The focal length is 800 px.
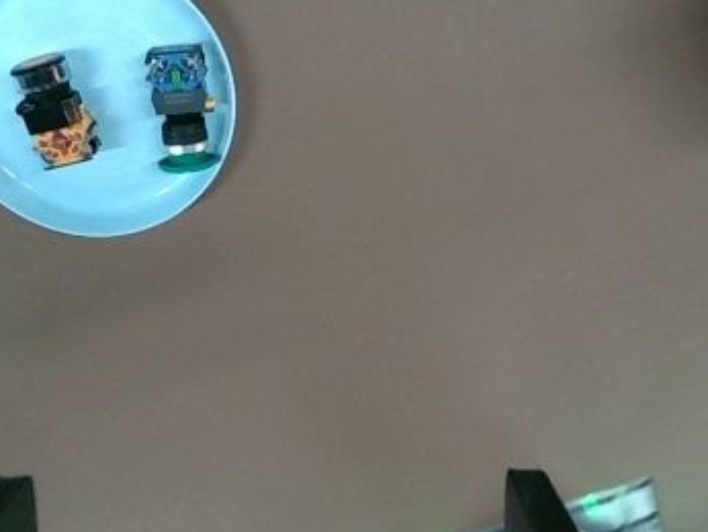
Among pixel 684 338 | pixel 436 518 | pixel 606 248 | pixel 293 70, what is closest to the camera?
pixel 293 70

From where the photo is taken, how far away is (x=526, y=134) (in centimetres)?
54.5

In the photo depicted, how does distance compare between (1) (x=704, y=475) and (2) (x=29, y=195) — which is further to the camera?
(1) (x=704, y=475)

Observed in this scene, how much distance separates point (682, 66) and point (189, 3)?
331 mm

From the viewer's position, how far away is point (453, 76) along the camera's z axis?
0.522 meters

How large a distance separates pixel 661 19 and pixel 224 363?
1.289 ft

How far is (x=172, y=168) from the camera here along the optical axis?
1.625 ft

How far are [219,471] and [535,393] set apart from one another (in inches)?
10.15

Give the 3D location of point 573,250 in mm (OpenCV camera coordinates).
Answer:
(161, -12, 589)

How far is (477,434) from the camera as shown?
65.5 cm

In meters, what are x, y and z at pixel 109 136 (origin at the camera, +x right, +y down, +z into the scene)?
(-0.163, -0.086, 0.516)

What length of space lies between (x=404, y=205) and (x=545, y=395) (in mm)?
204

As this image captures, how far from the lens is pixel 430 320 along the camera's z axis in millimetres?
604

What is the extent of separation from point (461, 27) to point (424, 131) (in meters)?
0.074

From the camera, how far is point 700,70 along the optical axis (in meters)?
0.537

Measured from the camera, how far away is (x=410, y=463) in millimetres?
662

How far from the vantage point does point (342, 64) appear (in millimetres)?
512

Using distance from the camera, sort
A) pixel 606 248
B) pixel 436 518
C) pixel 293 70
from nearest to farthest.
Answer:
pixel 293 70, pixel 606 248, pixel 436 518

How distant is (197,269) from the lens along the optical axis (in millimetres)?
567

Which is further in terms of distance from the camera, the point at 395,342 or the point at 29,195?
the point at 395,342

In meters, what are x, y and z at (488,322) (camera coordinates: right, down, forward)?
(0.100, 0.041, 0.609)

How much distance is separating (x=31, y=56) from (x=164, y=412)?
0.284 m

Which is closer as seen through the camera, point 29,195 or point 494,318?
point 29,195
